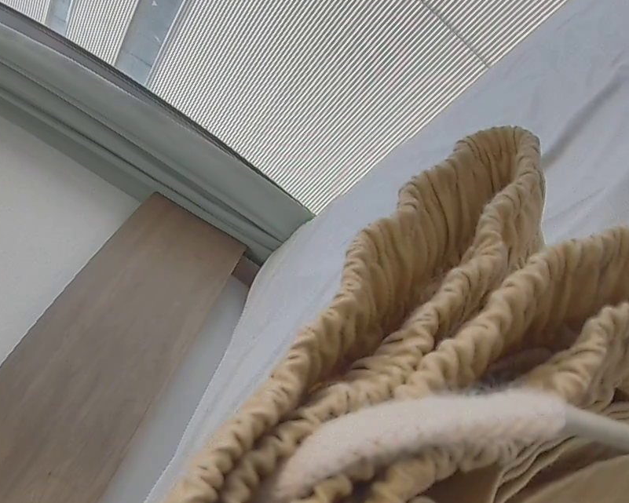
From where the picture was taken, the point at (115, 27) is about 47.5 inches away.
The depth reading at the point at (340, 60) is 46.0 inches.
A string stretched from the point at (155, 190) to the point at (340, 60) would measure 28.6 inches.
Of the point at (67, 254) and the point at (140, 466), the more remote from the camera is the point at (67, 254).
